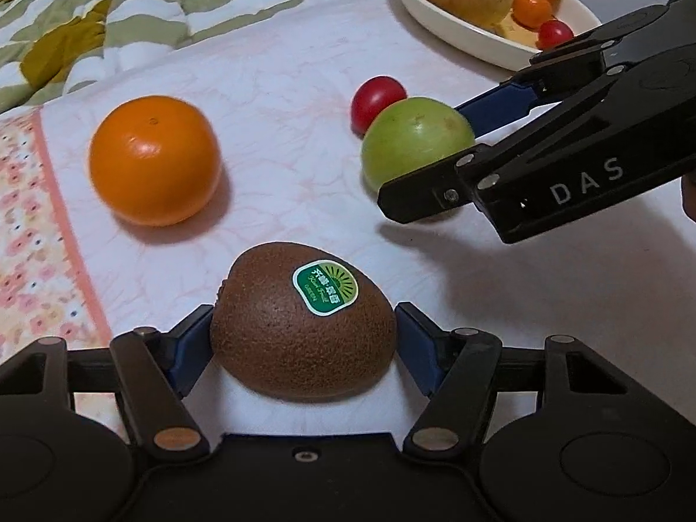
[request] If the brown kiwi tows the green apple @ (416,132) behind it, which way is the pair heading in the image, left or right?
[reply] left
[request] Taking error as where the robot ended minus where it should be, in image x increasing rightward: if it should be at the green apple but ended at the brown kiwi, is the error positive or negative?
[reply] negative
[request] First claim: the small red fruit @ (380,92) is not nearer the camera than the brown kiwi. Second claim: the brown kiwi is not nearer the camera than the small red fruit @ (380,92). Which is accurate, the first claim or the second claim?
[reply] the first claim
[request] Scanning the photo from top to bottom, do you reach the brown kiwi before the small red fruit @ (380,92)?
[reply] no
